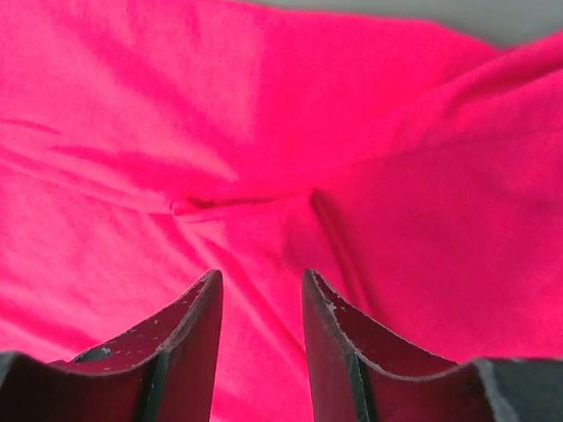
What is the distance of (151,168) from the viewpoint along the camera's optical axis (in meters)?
0.198

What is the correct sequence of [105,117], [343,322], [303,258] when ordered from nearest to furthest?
[343,322] → [303,258] → [105,117]

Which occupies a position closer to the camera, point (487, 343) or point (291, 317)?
point (487, 343)

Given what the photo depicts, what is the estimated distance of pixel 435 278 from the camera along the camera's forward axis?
0.149 meters

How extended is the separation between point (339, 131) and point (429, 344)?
3.51 inches

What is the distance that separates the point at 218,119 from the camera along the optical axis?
7.05 inches

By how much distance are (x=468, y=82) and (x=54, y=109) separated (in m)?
0.209

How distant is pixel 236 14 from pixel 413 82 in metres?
0.078

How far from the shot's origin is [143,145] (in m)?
0.199

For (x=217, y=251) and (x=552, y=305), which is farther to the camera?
(x=217, y=251)

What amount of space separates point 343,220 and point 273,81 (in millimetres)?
63

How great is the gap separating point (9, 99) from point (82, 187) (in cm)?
7.7

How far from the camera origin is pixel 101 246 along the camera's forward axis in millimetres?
227

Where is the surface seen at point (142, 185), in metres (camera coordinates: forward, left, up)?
(0.201, 0.070, 0.013)

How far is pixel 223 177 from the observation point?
18.2 centimetres

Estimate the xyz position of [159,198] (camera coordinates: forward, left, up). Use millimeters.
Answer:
(198, 60, 6)

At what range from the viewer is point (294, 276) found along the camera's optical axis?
0.564 feet

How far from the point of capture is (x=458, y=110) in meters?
0.134

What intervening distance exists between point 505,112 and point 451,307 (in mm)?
70

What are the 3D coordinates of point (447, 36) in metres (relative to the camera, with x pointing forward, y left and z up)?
(0.134, -0.055, 0.058)

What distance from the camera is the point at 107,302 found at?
9.19 inches

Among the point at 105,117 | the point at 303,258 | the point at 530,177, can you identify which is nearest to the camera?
the point at 530,177
